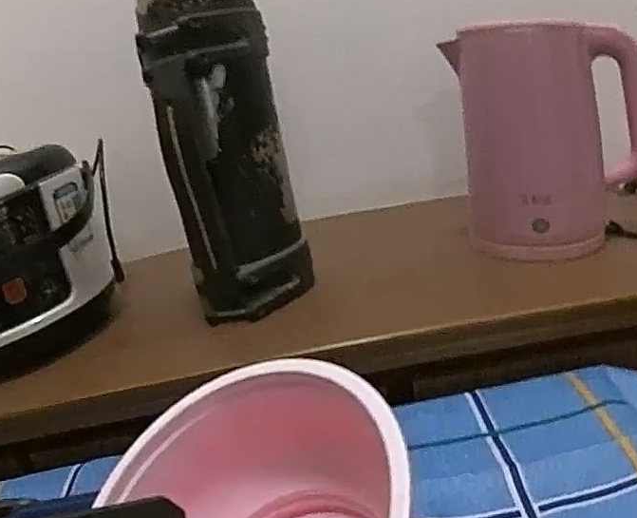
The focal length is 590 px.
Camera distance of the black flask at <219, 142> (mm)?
around 484 millimetres
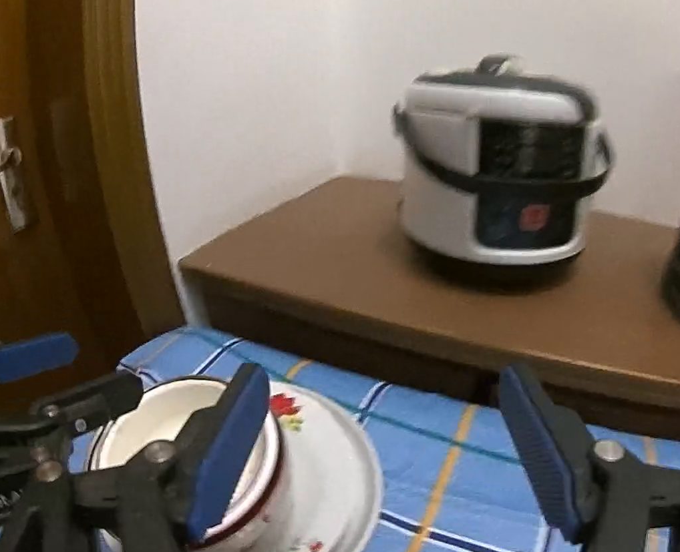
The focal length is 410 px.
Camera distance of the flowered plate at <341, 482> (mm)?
around 229 millimetres
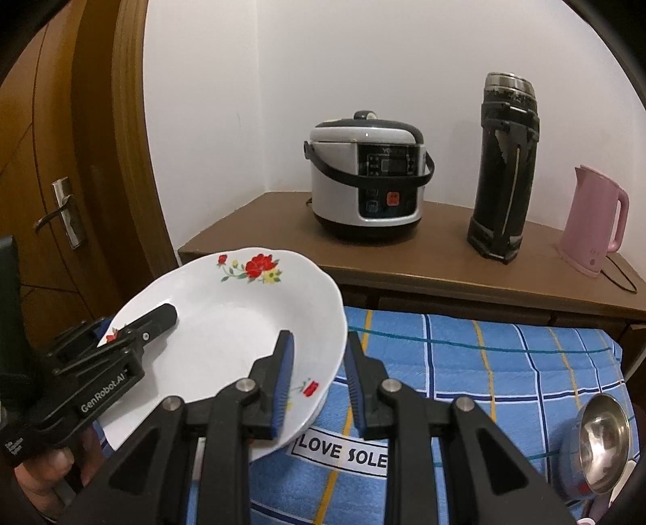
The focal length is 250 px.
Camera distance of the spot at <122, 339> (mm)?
around 113 millimetres
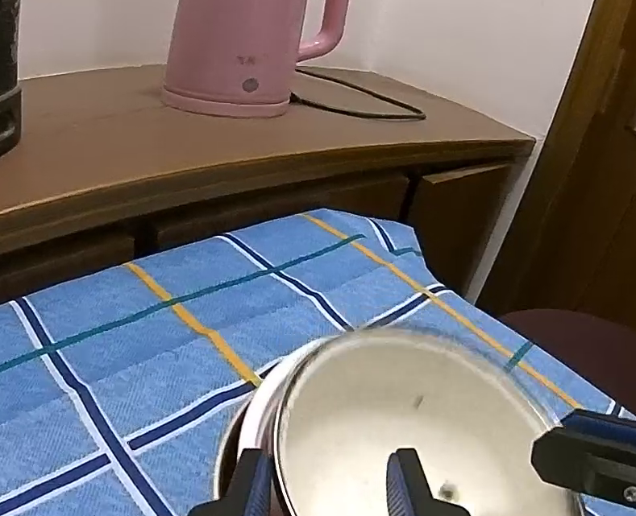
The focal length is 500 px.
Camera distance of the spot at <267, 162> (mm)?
around 402 millimetres
